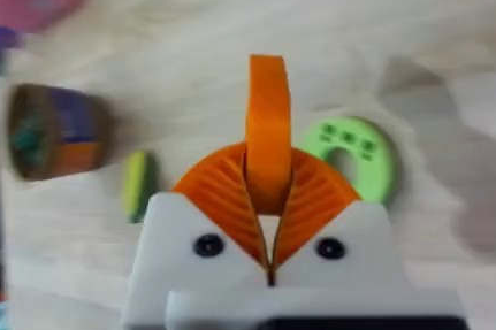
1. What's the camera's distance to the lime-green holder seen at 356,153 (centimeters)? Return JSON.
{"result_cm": 35.2}
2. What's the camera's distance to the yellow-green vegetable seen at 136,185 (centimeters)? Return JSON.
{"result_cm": 53.3}
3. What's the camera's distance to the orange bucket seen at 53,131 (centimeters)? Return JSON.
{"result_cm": 54.4}
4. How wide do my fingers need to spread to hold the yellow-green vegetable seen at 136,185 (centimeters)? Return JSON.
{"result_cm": 4.3}
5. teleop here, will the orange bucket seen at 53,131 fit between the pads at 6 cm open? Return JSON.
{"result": false}
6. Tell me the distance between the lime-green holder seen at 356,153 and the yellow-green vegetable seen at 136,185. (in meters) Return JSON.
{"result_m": 0.302}
